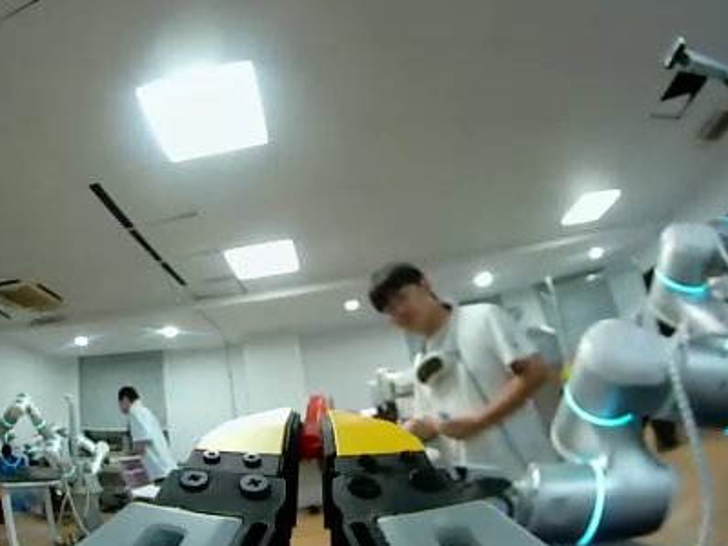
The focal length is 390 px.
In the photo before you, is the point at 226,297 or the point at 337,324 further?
the point at 337,324

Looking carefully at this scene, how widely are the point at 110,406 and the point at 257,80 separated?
543.3cm

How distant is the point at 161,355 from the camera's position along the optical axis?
16.520 feet

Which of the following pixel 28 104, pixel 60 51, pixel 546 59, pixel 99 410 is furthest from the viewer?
pixel 99 410

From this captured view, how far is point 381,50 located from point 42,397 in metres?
6.01

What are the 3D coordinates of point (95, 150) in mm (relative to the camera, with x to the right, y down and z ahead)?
(-1482, -673, 1688)

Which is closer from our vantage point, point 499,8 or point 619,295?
point 499,8

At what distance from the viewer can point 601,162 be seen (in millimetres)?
3084

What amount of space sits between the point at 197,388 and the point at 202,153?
4.01 meters

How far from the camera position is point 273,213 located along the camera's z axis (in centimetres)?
277.4

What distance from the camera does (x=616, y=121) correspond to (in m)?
2.47

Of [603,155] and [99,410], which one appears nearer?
[603,155]

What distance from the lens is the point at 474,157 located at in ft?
8.65

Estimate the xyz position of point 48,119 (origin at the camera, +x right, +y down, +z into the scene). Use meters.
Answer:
(-1.596, -0.773, 1.361)

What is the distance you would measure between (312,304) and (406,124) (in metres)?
2.72

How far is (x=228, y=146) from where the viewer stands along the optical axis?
1969mm

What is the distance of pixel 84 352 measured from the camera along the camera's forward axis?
451.3 centimetres

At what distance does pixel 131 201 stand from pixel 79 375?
14.784 feet

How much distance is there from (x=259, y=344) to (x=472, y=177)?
366.0 cm

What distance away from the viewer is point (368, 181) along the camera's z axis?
265.4 centimetres

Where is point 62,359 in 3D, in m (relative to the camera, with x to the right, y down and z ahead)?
(-4.685, 1.493, 4.635)

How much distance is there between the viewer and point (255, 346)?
5.14 meters

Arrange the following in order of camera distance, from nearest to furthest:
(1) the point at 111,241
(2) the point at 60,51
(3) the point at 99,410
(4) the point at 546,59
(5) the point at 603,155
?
1. (2) the point at 60,51
2. (4) the point at 546,59
3. (1) the point at 111,241
4. (5) the point at 603,155
5. (3) the point at 99,410
